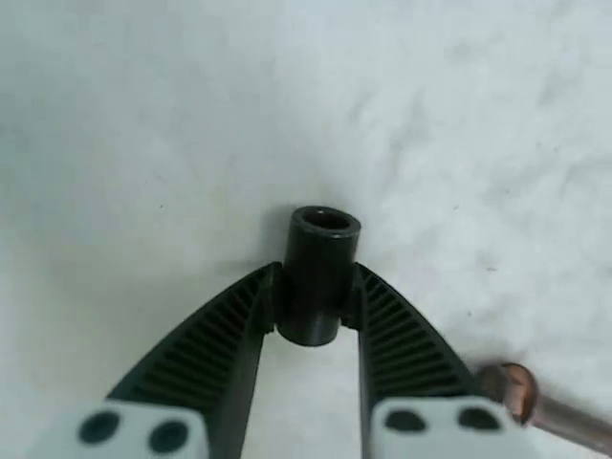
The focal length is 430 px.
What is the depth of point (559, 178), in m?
0.136
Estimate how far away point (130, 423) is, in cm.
7.5
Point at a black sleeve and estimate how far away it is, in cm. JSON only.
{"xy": [319, 253], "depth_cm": 12.2}
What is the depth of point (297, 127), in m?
0.134
